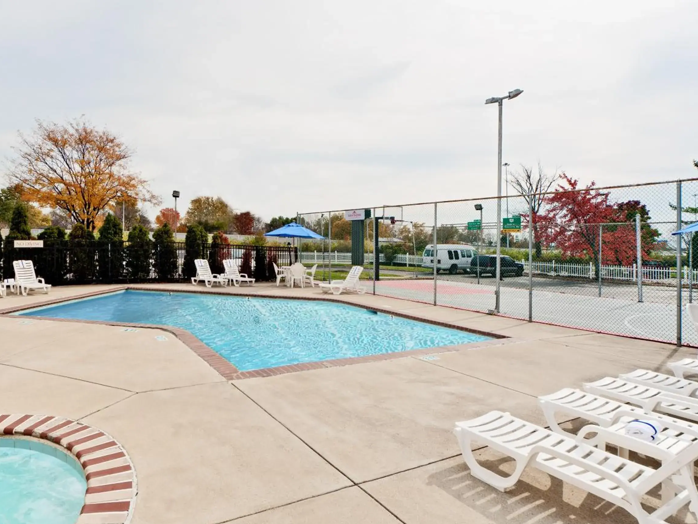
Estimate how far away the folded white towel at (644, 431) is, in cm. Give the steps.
Edge pixels: (625, 424), (658, 433)
True size ~ 18.6 cm
Apparent size = sqrt((658 - 625)**2 + (433 - 424)**2) = 34 px
Focal length ~ 450 px
Depth = focal length * true size / apparent size = 450 * 18.6 / 34 = 246.2 cm
